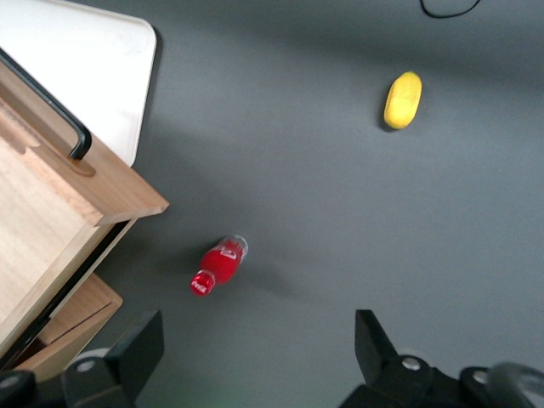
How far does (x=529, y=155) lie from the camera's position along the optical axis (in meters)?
0.543

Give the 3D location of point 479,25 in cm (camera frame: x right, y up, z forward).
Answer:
(32.8, 28.8, 52.3)

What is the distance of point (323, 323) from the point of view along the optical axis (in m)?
0.612

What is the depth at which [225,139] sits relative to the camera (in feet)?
1.902

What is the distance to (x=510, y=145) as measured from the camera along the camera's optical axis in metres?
0.543

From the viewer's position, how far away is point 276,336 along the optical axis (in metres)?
0.623

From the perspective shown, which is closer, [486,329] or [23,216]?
[23,216]

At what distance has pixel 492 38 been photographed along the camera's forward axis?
524mm

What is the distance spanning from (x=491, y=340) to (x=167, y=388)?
0.628m

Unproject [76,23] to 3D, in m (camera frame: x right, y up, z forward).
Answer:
(-0.350, 0.319, 0.570)

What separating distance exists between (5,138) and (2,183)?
158 millimetres

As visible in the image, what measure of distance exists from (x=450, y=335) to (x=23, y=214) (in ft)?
2.312

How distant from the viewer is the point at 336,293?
602 millimetres

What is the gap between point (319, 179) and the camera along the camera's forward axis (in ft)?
1.890

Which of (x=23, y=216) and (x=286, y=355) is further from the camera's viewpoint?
(x=286, y=355)

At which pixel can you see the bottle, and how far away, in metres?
(218, 265), 0.467 metres

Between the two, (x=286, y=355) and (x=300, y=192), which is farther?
(x=286, y=355)

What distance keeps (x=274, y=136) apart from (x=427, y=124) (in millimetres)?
259
